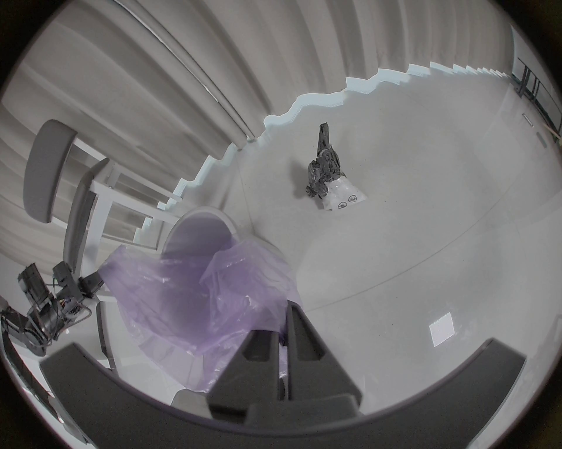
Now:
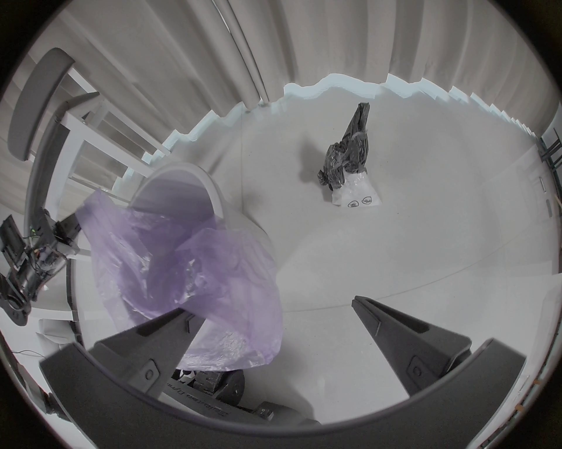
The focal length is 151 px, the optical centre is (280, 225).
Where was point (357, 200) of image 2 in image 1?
[344, 201]
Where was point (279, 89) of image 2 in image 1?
[259, 125]
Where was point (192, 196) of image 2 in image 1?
[213, 230]
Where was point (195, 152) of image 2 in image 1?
[203, 194]
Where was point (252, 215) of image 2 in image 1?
[263, 236]
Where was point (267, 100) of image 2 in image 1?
[253, 137]
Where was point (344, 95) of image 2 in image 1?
[316, 111]
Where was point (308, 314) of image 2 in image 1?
[328, 308]
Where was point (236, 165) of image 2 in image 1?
[240, 198]
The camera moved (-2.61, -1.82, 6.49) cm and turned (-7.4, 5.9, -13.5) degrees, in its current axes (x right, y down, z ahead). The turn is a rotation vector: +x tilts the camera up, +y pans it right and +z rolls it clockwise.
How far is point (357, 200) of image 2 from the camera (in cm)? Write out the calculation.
In image 1: (344, 201)
Lens distortion: too large to triangulate
Estimated depth ≈ 29.7 cm
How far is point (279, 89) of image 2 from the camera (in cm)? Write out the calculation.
In image 1: (259, 125)
Lens distortion: too large to triangulate
Estimated depth ≈ 41.2 cm
